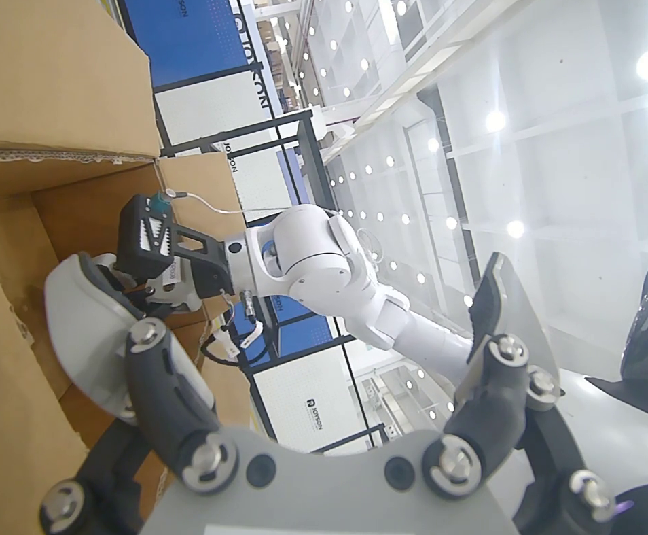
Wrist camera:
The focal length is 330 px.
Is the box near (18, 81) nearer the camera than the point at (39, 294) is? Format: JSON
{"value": true}
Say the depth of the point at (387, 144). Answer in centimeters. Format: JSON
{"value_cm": 721.4}
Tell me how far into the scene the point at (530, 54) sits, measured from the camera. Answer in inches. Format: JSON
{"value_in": 159.9}
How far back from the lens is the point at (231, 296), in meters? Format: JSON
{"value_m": 0.354}
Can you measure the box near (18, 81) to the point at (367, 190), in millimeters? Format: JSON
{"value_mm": 8192}
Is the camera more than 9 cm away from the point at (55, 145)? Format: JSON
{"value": true}
